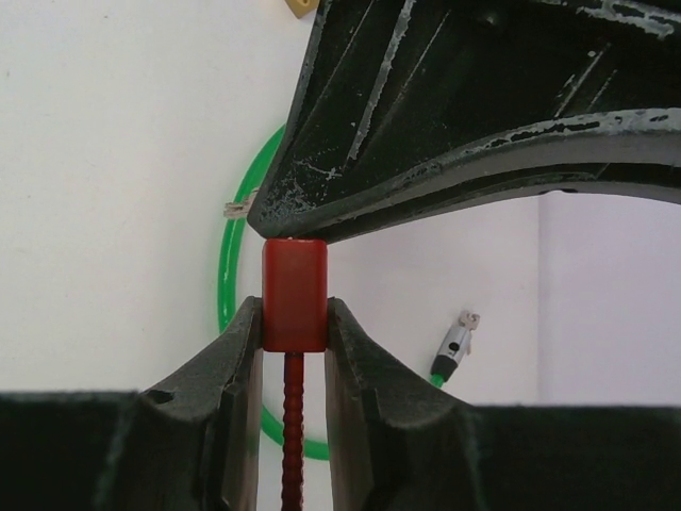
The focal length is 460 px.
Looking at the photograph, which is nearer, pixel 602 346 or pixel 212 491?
pixel 212 491

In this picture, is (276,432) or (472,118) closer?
(472,118)

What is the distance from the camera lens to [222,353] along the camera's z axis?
0.310 feet

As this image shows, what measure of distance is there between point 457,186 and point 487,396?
0.471 m

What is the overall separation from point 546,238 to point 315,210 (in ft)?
1.949

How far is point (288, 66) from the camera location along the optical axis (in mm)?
337

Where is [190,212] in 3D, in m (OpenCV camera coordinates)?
(-0.094, -0.027, 0.279)

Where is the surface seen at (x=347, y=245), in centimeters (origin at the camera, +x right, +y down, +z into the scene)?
(0.5, -0.8, 37.6)

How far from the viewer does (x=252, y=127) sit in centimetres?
31.4

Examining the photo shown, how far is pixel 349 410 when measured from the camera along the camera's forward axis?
87 mm

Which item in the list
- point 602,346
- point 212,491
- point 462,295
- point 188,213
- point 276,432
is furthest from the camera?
point 602,346

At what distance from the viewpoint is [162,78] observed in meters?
0.267

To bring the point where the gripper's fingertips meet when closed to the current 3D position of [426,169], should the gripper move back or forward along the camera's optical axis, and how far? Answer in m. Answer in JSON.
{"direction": "back", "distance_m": 0.046}

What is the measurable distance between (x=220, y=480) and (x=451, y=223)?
17.68 inches

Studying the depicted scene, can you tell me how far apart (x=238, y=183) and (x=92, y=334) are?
0.131 m

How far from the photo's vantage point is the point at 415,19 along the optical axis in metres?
0.103

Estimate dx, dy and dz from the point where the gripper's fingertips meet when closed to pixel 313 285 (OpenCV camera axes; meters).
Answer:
(0.007, -0.009, -0.027)

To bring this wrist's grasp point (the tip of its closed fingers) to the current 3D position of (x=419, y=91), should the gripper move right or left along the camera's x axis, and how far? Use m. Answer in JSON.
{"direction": "right", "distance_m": 0.033}

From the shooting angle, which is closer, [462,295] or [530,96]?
[530,96]

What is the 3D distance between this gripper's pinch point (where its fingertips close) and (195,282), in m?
0.153

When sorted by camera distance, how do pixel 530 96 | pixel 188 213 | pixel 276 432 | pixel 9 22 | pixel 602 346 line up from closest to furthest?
pixel 530 96, pixel 9 22, pixel 188 213, pixel 276 432, pixel 602 346

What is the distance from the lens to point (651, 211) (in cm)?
56.8

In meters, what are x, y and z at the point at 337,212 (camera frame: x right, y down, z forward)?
(-0.001, -0.011, 0.121)

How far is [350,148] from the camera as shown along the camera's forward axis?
0.119m

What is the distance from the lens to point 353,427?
0.083 metres

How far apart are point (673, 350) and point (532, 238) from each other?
0.640ft

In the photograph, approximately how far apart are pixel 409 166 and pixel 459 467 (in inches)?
3.14
